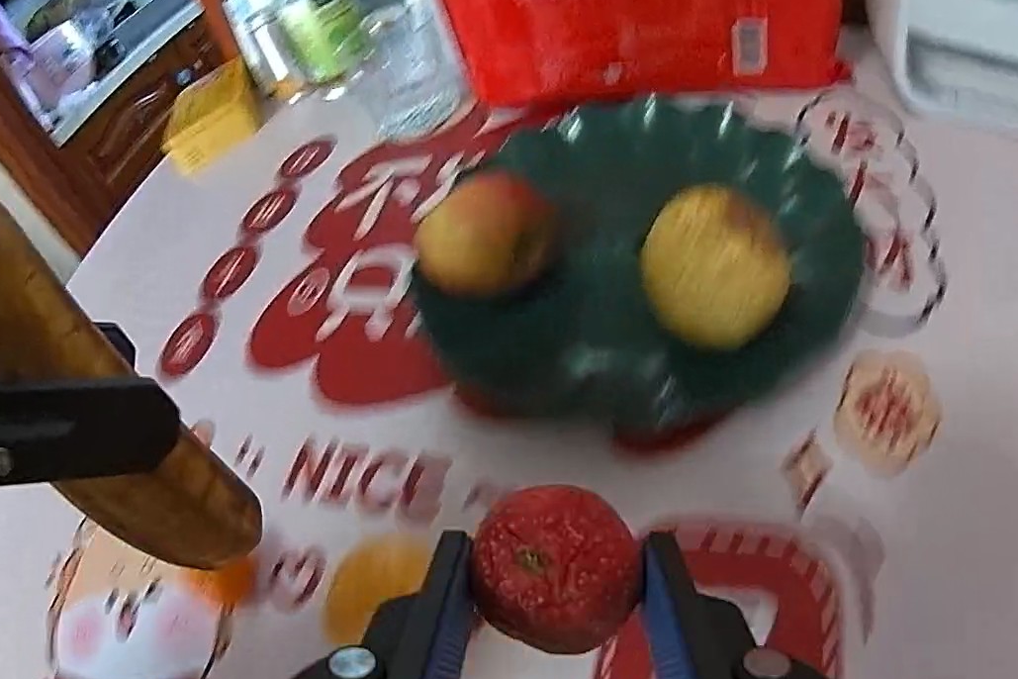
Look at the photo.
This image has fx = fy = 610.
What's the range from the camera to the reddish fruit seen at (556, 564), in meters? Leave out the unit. 0.105
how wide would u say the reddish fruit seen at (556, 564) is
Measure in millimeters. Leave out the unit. 31
